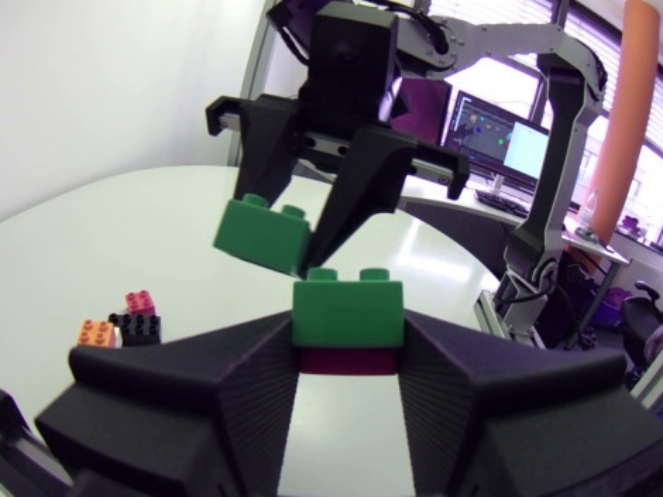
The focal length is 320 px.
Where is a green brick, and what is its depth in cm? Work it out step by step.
Location: (350, 307)
Opposite edges: (292, 308), (402, 308)
Size in pixels = 402 − 292 = 110 px
True size ≈ 3.2 cm
Distance from the camera = focal length × true size / size in pixels = 320 × 3.2 / 110 = 9.3 cm
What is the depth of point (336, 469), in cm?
21.8
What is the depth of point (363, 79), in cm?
16.4
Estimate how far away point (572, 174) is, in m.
0.371
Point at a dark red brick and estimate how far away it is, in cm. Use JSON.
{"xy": [350, 363], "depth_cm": 9.4}
